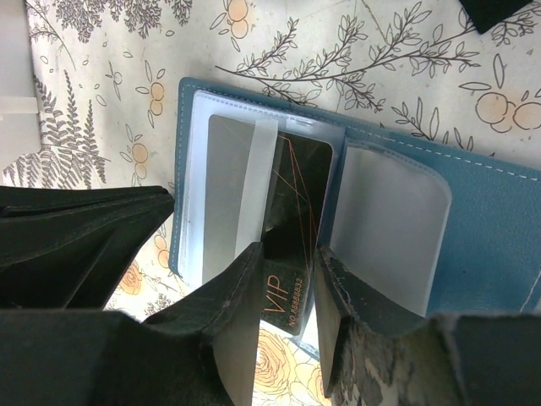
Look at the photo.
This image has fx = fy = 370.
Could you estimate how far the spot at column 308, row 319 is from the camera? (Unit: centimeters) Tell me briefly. Around 15cm.
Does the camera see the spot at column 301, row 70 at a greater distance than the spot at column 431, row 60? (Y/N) Y
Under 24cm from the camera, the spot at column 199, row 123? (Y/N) Y
